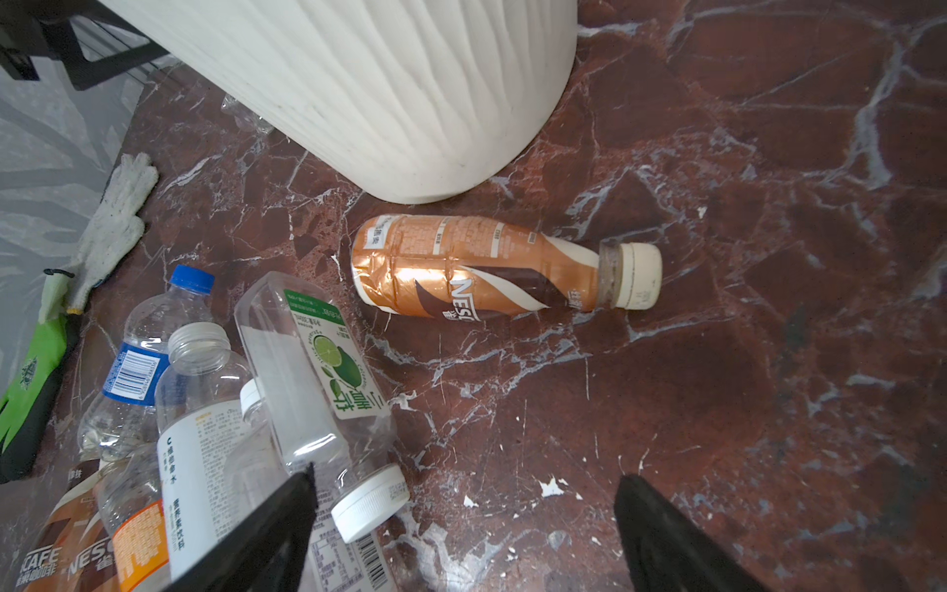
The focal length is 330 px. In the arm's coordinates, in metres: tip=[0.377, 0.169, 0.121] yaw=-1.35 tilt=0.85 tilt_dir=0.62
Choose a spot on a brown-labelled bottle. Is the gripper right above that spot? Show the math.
Brown-labelled bottle: at (476, 272)
Spot straight below the gripper: (535, 447)
Error right in the image ≈ -0.013 m
Error up in the image ≈ 0.083 m
Image right, in the arm's axes = (cos(yaw), sin(yaw)) = (cos(-1.35), sin(-1.35)) = (0.219, -0.976)
Image up, in the arm's axes = (-sin(yaw), cos(yaw)) = (0.976, 0.219)
Move = error right × image right + error up × image up = -0.013 × (0.219, -0.976) + 0.083 × (0.976, 0.219) = (0.078, 0.031) m
Goal = tip + move = (0.377, 0.169) + (0.078, 0.031) = (0.455, 0.200) m
Distance to move = √(0.078² + 0.031²) = 0.084 m
Lined up (within 0.02 m)? 0.084 ≥ 0.02, so no
